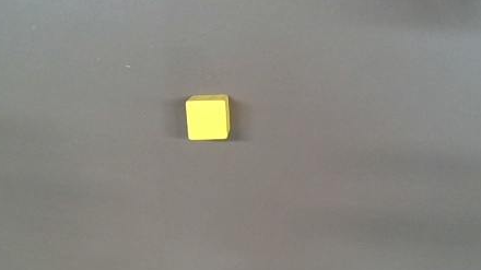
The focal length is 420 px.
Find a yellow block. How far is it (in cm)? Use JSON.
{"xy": [207, 110], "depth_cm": 52.3}
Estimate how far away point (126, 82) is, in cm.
56.7
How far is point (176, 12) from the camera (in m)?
0.533
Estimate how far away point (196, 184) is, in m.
0.607
